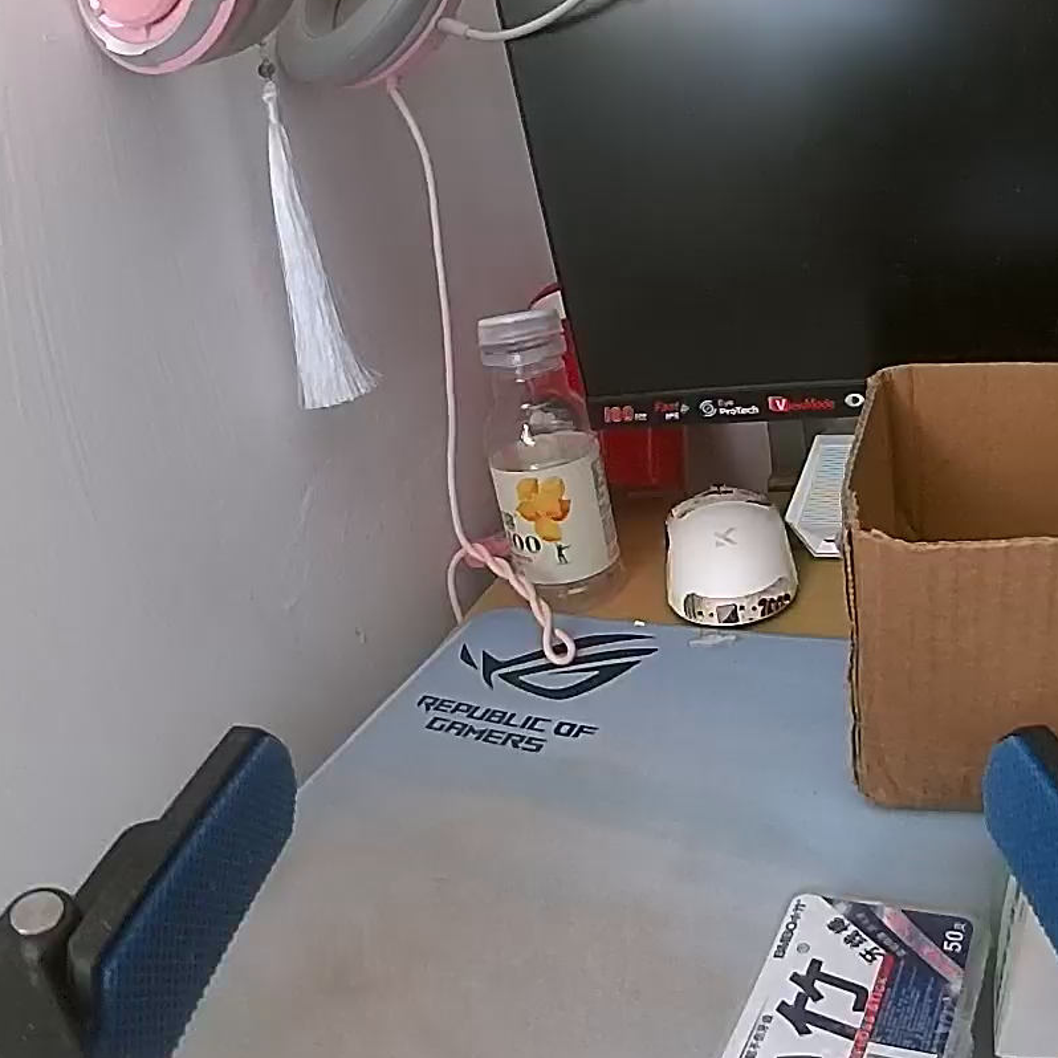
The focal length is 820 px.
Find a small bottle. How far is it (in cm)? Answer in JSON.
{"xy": [548, 480], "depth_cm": 38.4}
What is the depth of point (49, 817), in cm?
23.0
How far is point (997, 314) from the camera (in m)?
0.310
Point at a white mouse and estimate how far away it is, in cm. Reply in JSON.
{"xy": [729, 553], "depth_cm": 37.9}
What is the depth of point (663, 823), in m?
0.264
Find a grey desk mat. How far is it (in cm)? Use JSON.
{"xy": [468, 904], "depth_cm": 24.1}
